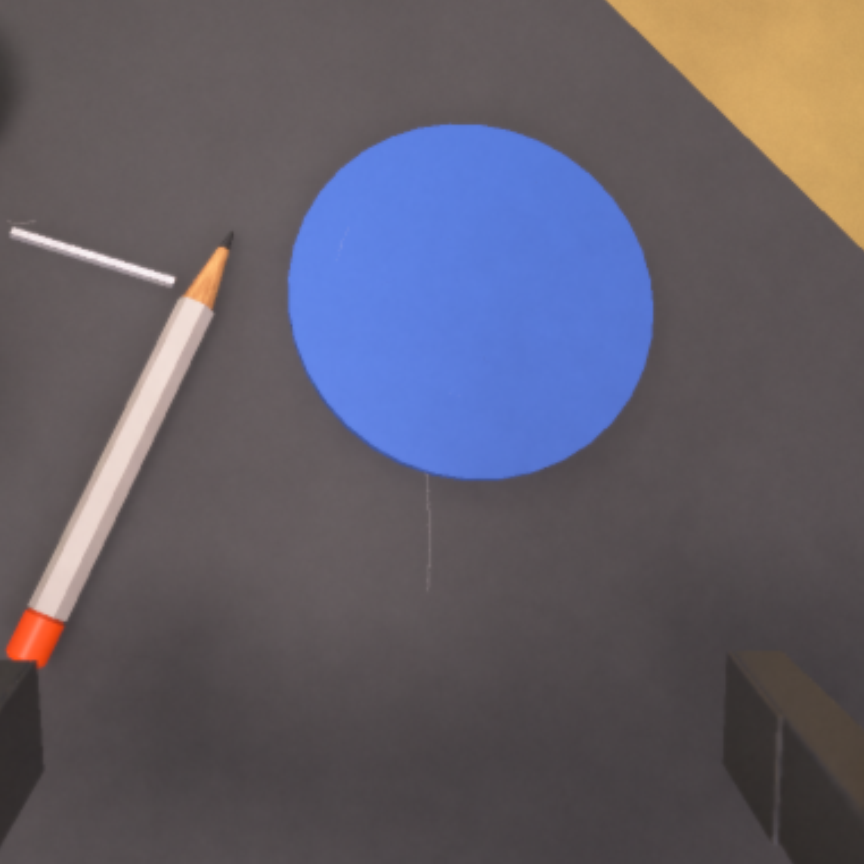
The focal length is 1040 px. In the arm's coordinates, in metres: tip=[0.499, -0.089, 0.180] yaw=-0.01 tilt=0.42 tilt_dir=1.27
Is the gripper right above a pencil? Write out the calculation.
Pencil: at (119, 468)
Going straight down, the gripper lands at: (332, 679)
Gap right in the picture ~ -0.048 m
Gap up in the picture ~ 0.048 m
Picture right, in the arm's axes = (cos(yaw), sin(yaw)) = (cos(-0.01), sin(-0.01)) = (1.000, -0.010)
Picture up, in the arm's axes = (-sin(yaw), cos(yaw)) = (0.010, 1.000)
Move = gap right * picture right + gap up * picture up = -0.048 * (1.000, -0.010) + 0.048 * (0.010, 1.000) = (-0.048, 0.048) m
Target = tip + move = (0.499, -0.089) + (-0.048, 0.048) = (0.451, -0.041) m
Length of the move = sqrt((-0.048)**2 + 0.048**2) = 0.068 m
Lined up (within 0.02 m)? 0.068 >= 0.02, so no
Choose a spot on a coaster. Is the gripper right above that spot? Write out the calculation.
Coaster: at (470, 302)
Going straight down, the gripper lands at: (332, 679)
Gap right in the picture ~ 0.035 m
Gap up in the picture ~ 0.090 m
Picture right, in the arm's axes = (cos(yaw), sin(yaw)) = (cos(-0.01), sin(-0.01)) = (1.000, -0.010)
Picture up, in the arm's axes = (-sin(yaw), cos(yaw)) = (0.010, 1.000)
Move = gap right * picture right + gap up * picture up = 0.035 * (1.000, -0.010) + 0.090 * (0.010, 1.000) = (0.036, 0.090) m
Target = tip + move = (0.499, -0.089) + (0.036, 0.090) = (0.535, 0.001) m
Length of the move = sqrt(0.036**2 + 0.090**2) = 0.097 m
Lined up (within 0.02 m)? 0.097 >= 0.02, so no
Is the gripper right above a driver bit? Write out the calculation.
Driver bit: at (94, 257)
Going straight down, the gripper lands at: (332, 679)
Gap right in the picture ~ -0.058 m
Gap up in the picture ~ 0.099 m
Picture right, in the arm's axes = (cos(yaw), sin(yaw)) = (cos(-0.01), sin(-0.01)) = (1.000, -0.010)
Picture up, in the arm's axes = (-sin(yaw), cos(yaw)) = (0.010, 1.000)
Move = gap right * picture right + gap up * picture up = -0.058 * (1.000, -0.010) + 0.099 * (0.010, 1.000) = (-0.057, 0.100) m
Target = tip + move = (0.499, -0.089) + (-0.057, 0.100) = (0.442, 0.011) m
Length of the move = sqrt((-0.057)**2 + 0.100**2) = 0.115 m
Lined up (within 0.02 m)? 0.115 >= 0.02, so no
